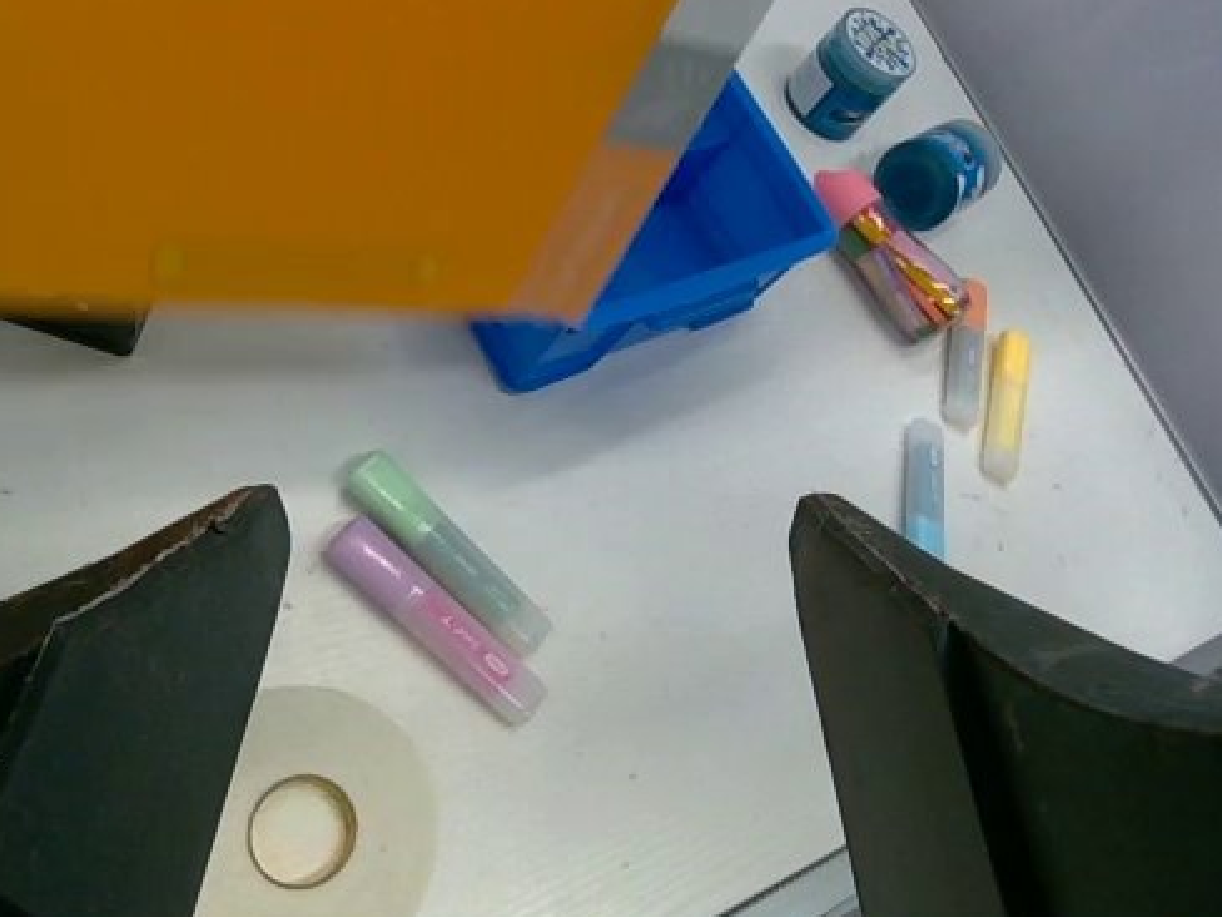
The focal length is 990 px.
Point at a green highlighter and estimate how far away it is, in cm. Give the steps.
Pixel: (444, 547)
Opposite edges: (356, 462), (538, 645)
Size in the image = √((538 - 356)² + (645 - 462)²) = 258 px
Real size ≈ 11.8 cm
Distance from the camera = focal length · real size / size in the image = 990 · 11.8 / 258 = 45.3 cm
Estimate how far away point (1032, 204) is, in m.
0.81
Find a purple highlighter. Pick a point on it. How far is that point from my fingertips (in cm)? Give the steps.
Where the fingertips would meet: at (534, 511), depth ≈ 14.9 cm
Purple highlighter: at (431, 622), depth ≈ 43.2 cm
Forward = object depth - fingertip depth = 43.2 - 14.9 = 28.3 cm
Right of the fingertips ≈ -5.5 cm
Down from the fingertips ≈ 8.1 cm
Distance = √(forward² + right² + down²) = √(28.3² + (-5.5)² + 8.1²) = 29.9 cm
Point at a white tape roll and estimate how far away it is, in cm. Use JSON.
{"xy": [301, 843], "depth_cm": 38.4}
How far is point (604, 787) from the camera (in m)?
0.45
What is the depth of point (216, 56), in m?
0.26
